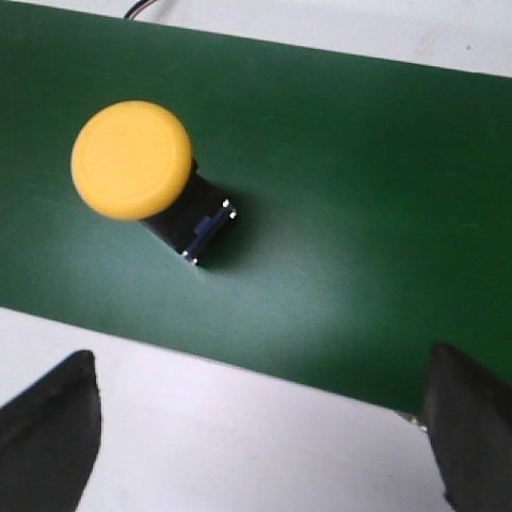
Depth aside, aligning with the yellow button needs a move of 0.041 m to the left and 0.041 m up.
The forward distance from the fingertips along the tool axis to the yellow button is 0.055 m.
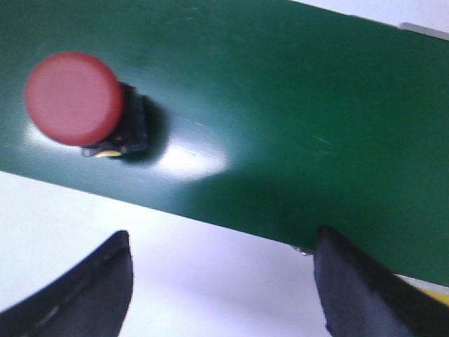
Depth aside, aligning with the red button needs a move of 0.060 m to the left and 0.046 m up.
The forward distance from the fingertips along the tool axis to the red button is 0.034 m.
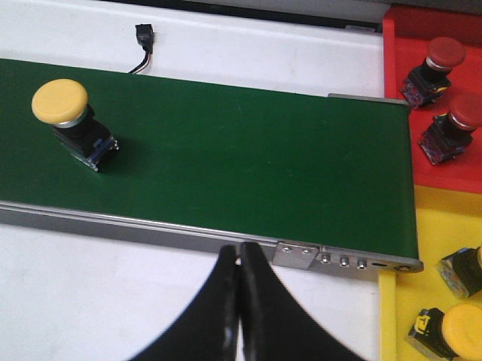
Depth aside, aligning with the yellow button located at (59, 101) needs a move of 0.127 m to the left and 0.026 m up.
The forward distance from the fingertips along the tool axis to the yellow button located at (59, 101) is 0.158 m.
